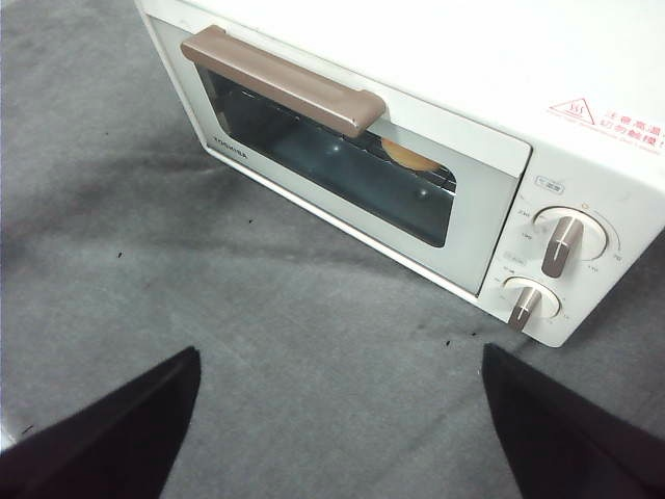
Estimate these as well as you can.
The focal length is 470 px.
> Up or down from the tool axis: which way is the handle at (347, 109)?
Up
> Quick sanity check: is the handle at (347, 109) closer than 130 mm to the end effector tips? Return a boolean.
False
